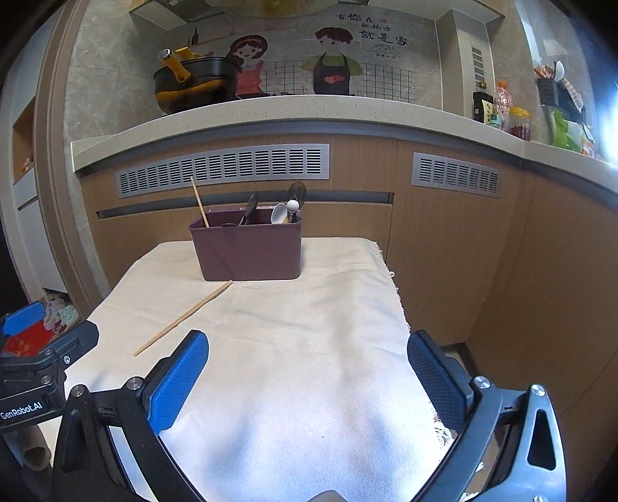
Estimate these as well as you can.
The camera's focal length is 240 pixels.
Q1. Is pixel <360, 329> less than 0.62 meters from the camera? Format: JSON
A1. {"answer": true}

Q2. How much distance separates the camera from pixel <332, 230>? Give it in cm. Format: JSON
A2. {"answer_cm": 55.3}

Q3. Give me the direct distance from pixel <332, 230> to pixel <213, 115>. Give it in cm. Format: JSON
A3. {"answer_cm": 38.1}

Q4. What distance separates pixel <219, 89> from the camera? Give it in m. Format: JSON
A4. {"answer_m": 0.573}

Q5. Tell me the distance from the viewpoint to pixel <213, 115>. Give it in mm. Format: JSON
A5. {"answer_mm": 408}

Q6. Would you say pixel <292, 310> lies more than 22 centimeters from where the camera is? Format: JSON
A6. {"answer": true}

